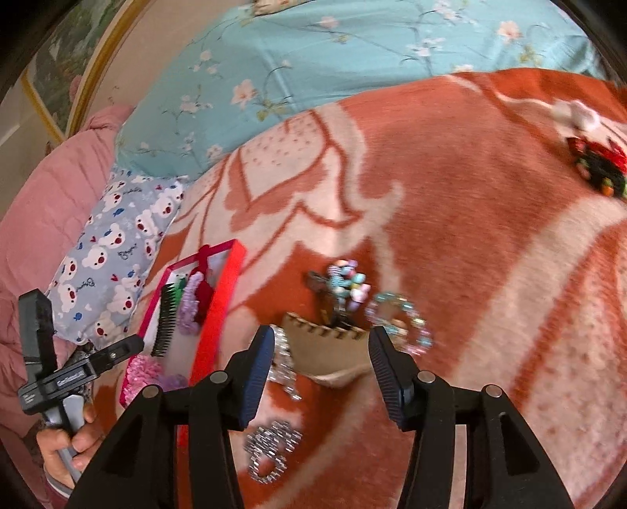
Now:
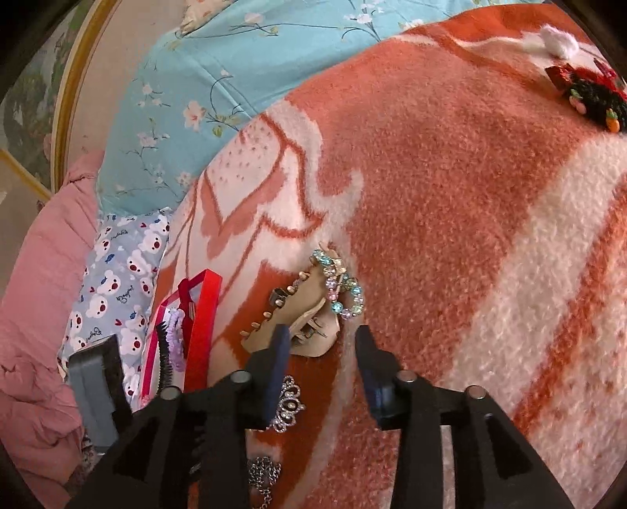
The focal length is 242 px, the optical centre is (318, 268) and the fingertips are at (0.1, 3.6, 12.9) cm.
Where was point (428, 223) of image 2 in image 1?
[458, 234]
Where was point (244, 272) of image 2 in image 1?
[274, 249]
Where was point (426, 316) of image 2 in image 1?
[454, 298]
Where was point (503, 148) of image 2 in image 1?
[521, 192]
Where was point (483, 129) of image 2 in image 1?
[507, 174]
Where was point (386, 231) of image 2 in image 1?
[422, 235]
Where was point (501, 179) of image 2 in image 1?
[516, 213]
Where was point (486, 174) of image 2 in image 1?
[506, 208]
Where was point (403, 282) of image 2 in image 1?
[436, 273]
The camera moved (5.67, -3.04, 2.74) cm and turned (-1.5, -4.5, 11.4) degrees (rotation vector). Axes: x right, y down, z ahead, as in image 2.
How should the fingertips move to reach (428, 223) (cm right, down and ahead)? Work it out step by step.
Match in image 1: (458, 234)
Lens distortion: too large to triangulate
Depth by eye ≈ 15.2 cm
Right of the camera ≈ 7.5 cm
Down from the camera ≈ -3.1 cm
From the fingertips = (right, down, depth) - fingertips = (7.5, -3.1, 15.2) - (0.1, 3.6, 12.9) = (7.4, -6.7, 2.3) cm
Would the fingertips close on that exact spot? no
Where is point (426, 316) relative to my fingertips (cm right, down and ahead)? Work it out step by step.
Match in image 1: (454, 298)
Lens distortion: too large to triangulate
Depth by eye ≈ 12.6 cm
Right of the camera ≈ 6.1 cm
Down from the camera ≈ 2.7 cm
From the fingertips = (right, down, depth) - fingertips = (6.1, 2.7, 12.6) - (0.1, 3.6, 12.9) = (6.0, -0.9, -0.3) cm
Would the fingertips close on that exact spot? no
